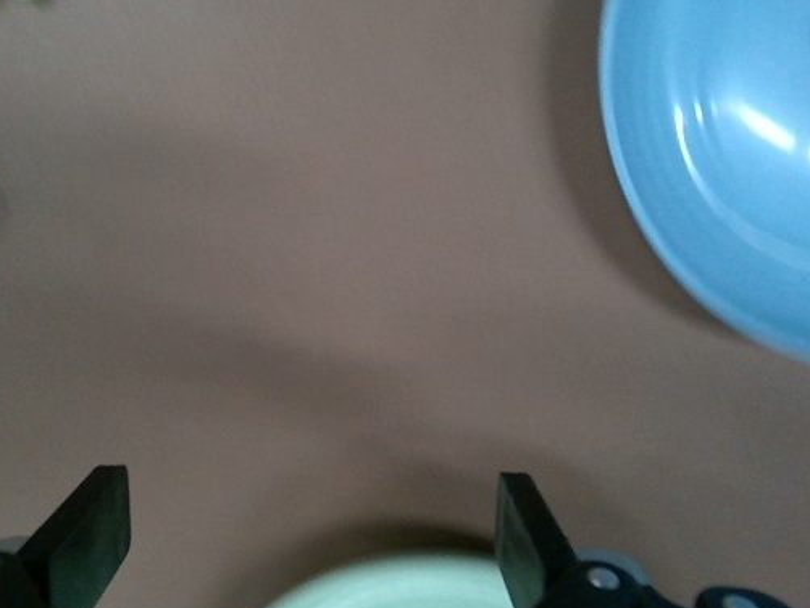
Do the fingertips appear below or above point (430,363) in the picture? Below.
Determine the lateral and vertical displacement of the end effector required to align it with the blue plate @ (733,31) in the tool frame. 0.134 meters to the right / 0.135 meters up.
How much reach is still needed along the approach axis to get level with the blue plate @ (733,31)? 0.051 meters.
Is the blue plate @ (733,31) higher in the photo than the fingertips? Yes.
